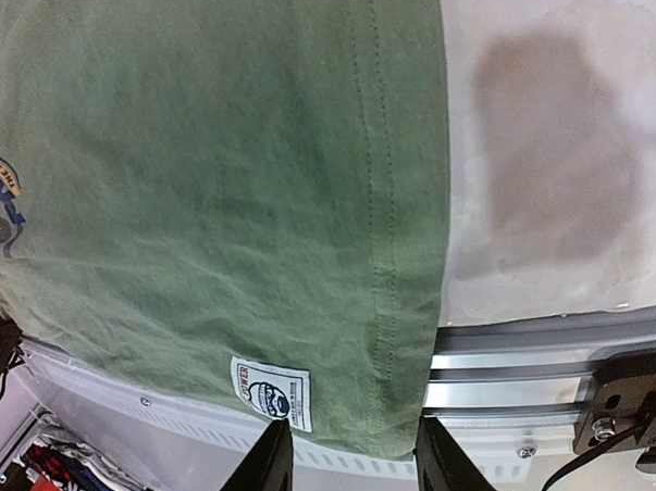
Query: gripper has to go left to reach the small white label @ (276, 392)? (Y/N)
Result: Y
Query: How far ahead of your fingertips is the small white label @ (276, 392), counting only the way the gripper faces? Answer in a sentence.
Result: The fingertips would draw level with the small white label @ (276, 392) after a forward move of 5.9 cm.
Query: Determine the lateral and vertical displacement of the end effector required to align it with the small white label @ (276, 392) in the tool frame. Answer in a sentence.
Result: To line the gripper up with the small white label @ (276, 392) in its own frame, it should move 3.6 cm to the left and 4.6 cm down.
